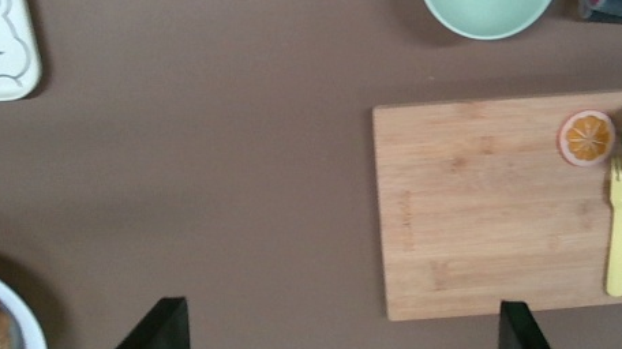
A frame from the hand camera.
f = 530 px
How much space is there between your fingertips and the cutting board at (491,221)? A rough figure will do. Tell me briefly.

Around 405 millimeters to the cutting board at (491,221).

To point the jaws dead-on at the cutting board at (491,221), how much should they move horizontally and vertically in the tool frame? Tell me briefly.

Move 126 millimeters to the right and 87 millimeters down.

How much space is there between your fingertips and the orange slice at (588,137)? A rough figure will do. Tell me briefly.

Around 420 millimeters to the orange slice at (588,137).

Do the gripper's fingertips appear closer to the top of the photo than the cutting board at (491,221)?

No.

